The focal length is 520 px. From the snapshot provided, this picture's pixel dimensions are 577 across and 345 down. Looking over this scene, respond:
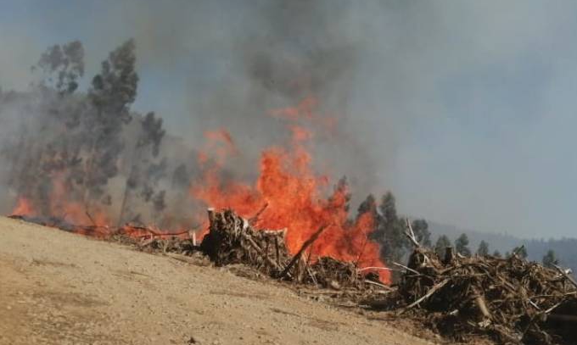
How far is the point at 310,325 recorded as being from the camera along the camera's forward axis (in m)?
9.13

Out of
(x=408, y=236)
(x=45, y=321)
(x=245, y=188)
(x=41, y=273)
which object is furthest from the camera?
(x=245, y=188)

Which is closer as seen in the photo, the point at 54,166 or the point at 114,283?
the point at 114,283

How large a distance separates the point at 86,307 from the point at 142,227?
1230 centimetres

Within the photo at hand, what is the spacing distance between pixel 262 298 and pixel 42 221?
1690 cm

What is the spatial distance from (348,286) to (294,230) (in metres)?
10.0

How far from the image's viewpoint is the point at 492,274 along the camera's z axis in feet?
36.3

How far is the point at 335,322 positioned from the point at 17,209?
162 feet

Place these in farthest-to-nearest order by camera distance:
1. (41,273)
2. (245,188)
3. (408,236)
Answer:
(245,188) > (408,236) > (41,273)

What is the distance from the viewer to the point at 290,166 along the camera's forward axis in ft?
97.7

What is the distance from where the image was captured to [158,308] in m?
8.40

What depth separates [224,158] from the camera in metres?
53.2

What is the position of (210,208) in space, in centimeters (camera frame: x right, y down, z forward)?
(-242, 112, 1641)

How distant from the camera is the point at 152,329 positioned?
23.5 ft

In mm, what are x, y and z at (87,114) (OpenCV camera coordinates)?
(-23408, -6860, 62093)

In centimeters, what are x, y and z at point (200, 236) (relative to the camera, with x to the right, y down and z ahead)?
(-498, 368, 2992)

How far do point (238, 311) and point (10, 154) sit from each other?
53938 millimetres

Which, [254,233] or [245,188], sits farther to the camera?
[245,188]

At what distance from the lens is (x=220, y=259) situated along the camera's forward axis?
1545 cm

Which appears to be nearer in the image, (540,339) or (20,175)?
(540,339)

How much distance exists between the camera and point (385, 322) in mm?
10686

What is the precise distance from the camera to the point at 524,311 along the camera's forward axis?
10.3 m

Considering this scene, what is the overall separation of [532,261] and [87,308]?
368 inches
